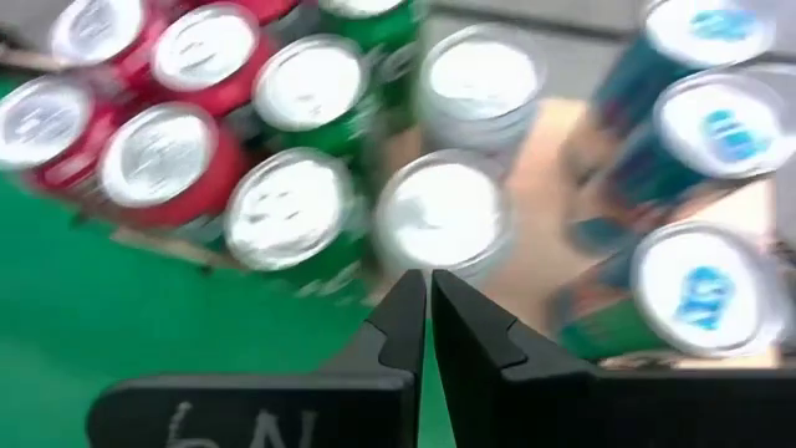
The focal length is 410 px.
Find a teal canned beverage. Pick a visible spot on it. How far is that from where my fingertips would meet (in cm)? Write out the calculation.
Where the fingertips would meet: pixel (435, 290), depth ~ 10.9 cm
Teal canned beverage: pixel (687, 293), depth ~ 15.0 cm
Forward = object depth - fingertip depth = 15.0 - 10.9 = 4.1 cm
Right of the fingertips ~ 9.8 cm
Down from the fingertips ~ 0.8 cm
Distance = sqrt(forward**2 + right**2 + down**2) = sqrt(4.1**2 + 9.8**2 + 0.8**2) = 10.7 cm
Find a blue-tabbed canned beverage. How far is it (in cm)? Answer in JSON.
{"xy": [712, 142], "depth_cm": 16.7}
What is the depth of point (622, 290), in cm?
16.8
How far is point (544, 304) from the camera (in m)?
0.278
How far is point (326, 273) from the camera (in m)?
0.190
